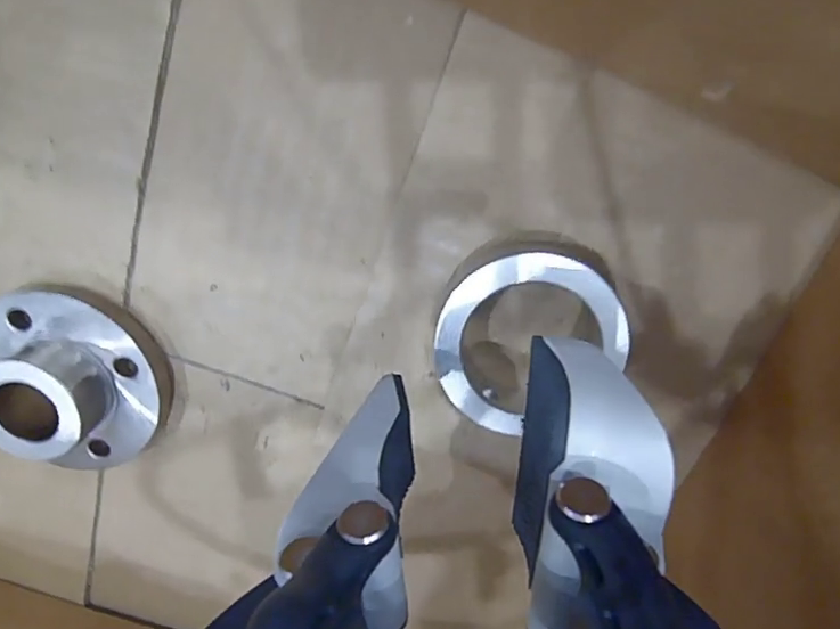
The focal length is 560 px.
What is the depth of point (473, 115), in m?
0.133
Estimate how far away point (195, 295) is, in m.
0.152
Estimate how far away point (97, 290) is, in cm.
15.1
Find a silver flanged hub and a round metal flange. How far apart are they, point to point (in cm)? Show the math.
Silver flanged hub: pixel (67, 384), depth ≈ 14.5 cm
Round metal flange: pixel (548, 267), depth ≈ 13.6 cm
Offset in the image plane ≈ 12.9 cm
Depth offset = 14.5 − 13.6 = 0.9 cm
Total distance = √(offset in the image plane² + depth offset²) = √(12.9² + 0.9²) = 12.9 cm
